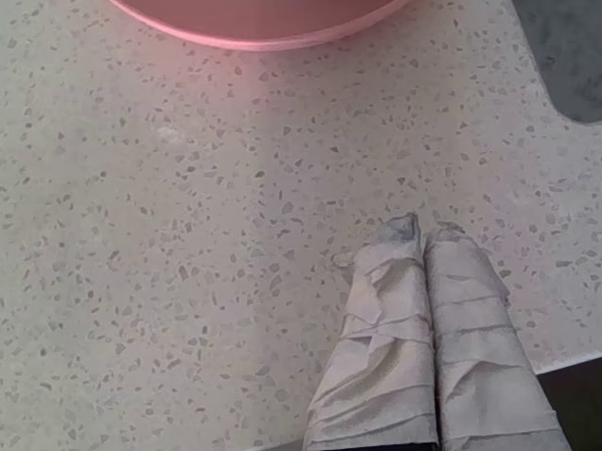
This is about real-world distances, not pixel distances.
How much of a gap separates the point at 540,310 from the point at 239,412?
0.429 feet

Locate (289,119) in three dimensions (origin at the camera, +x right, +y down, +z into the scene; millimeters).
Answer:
(-4, -48, 287)

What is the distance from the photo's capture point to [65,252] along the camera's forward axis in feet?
0.908

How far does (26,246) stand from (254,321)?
0.107 metres

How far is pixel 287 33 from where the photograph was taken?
0.285 metres

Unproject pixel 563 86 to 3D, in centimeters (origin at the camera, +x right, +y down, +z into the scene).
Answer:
(12.2, -6.4, 27.5)

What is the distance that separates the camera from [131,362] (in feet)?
0.847

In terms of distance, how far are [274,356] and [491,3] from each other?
0.646ft

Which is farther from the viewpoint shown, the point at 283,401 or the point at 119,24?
the point at 119,24

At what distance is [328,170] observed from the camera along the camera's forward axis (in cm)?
27.6

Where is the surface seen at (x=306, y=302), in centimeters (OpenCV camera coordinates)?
(0.4, 3.2, 25.7)

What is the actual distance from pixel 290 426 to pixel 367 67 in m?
0.167

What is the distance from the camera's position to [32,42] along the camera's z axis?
1.044ft

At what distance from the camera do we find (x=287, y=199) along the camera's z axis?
0.273 m

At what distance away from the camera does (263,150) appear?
0.283 metres

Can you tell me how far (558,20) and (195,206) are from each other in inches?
7.52

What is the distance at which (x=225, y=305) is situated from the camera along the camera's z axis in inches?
10.27

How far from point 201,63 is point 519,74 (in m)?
0.150

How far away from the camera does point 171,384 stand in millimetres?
254
